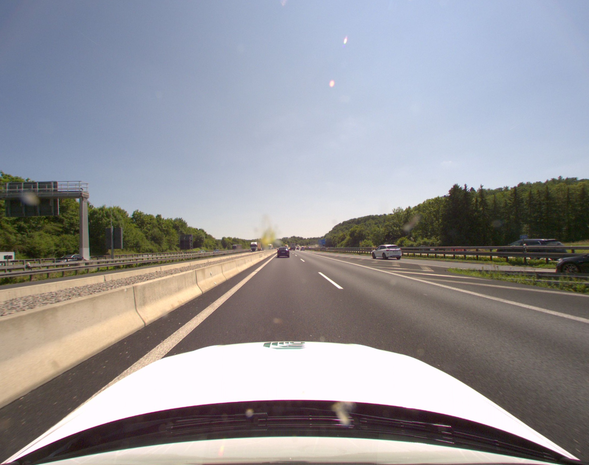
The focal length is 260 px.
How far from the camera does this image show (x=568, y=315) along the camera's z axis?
550 centimetres

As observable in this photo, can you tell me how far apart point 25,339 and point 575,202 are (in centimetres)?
9336

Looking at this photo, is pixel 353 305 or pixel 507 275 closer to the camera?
pixel 353 305

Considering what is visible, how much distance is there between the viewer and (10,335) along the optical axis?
2.53m

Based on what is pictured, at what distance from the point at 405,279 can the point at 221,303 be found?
8188mm

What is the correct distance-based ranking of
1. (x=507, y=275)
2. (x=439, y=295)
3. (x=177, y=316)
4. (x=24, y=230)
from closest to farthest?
(x=177, y=316)
(x=439, y=295)
(x=507, y=275)
(x=24, y=230)

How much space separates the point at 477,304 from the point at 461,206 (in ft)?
270

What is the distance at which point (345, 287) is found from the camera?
919cm

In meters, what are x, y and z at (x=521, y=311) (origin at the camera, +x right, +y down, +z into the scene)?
(4.97, 1.74, 5.87)

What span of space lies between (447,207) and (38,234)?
323ft

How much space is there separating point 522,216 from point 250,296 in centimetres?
9605

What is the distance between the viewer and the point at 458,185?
83399 mm

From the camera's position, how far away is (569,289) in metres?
9.01

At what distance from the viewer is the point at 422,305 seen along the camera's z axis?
21.0 feet

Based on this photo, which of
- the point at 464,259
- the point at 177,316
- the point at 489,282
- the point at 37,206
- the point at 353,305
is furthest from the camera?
the point at 37,206

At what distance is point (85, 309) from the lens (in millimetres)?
3567

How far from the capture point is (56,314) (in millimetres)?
3095

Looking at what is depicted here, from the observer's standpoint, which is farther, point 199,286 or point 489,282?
point 489,282

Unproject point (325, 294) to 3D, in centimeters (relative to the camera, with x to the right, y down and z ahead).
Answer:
(95, 192, 798)

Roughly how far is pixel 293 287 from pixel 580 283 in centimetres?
941

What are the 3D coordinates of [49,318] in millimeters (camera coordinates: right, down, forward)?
(-3093, 1071, 3004)

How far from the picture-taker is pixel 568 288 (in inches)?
354

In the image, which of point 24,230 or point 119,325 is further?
point 24,230
